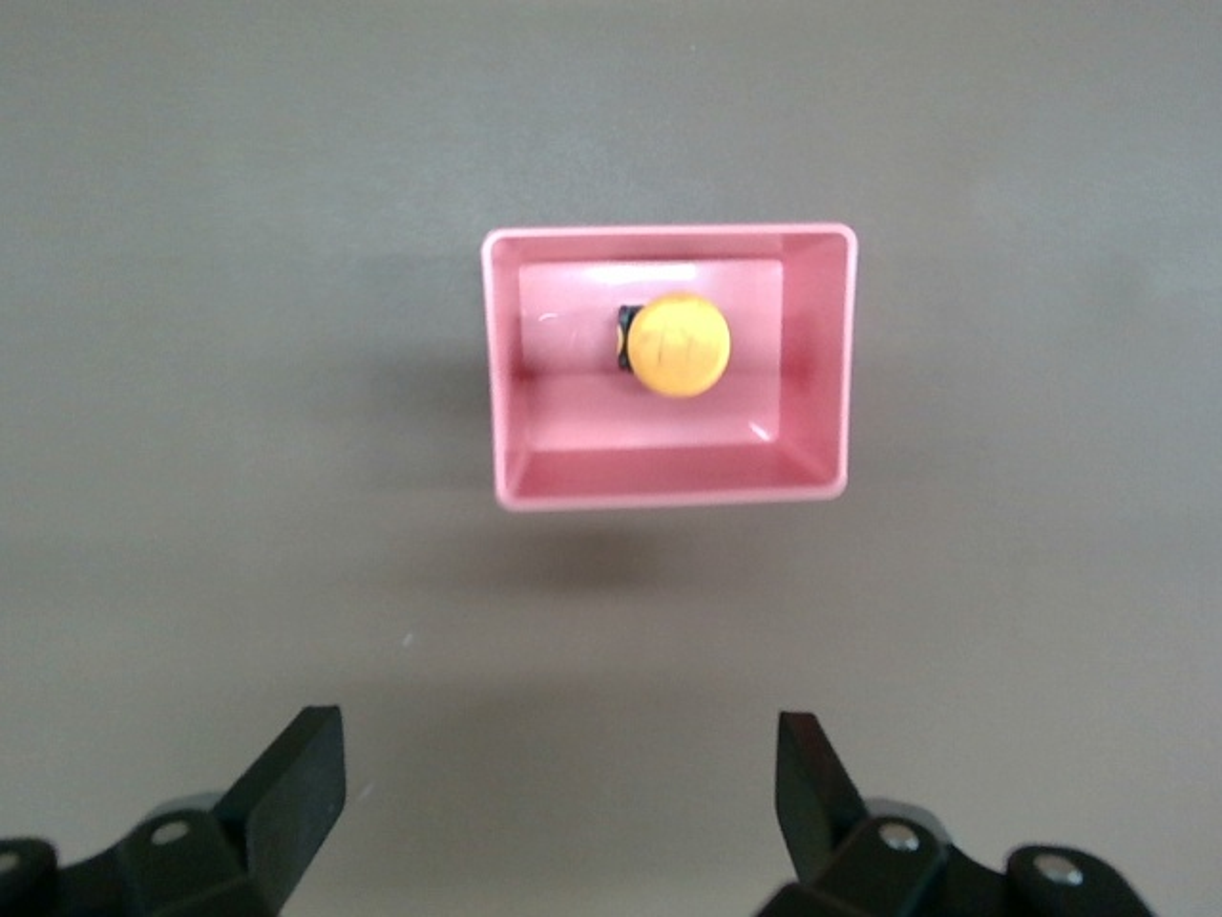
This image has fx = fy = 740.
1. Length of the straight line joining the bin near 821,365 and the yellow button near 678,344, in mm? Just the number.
82
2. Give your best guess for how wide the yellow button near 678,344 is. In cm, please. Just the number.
3.9
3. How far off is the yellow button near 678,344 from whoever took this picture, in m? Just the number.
0.275
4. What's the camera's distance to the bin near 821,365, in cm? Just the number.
32.3
